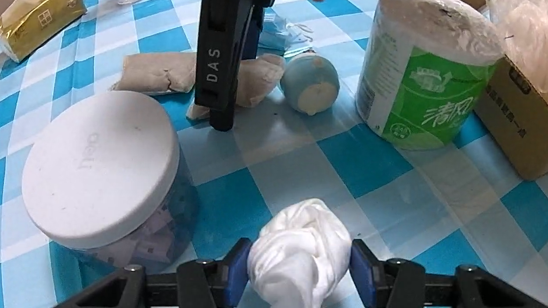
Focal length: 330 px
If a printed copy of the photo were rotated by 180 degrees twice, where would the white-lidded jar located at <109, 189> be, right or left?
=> Left
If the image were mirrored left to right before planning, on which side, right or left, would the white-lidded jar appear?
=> Right
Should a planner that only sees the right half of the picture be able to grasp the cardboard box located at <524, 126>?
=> Yes
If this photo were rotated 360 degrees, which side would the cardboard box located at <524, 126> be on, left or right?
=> Right
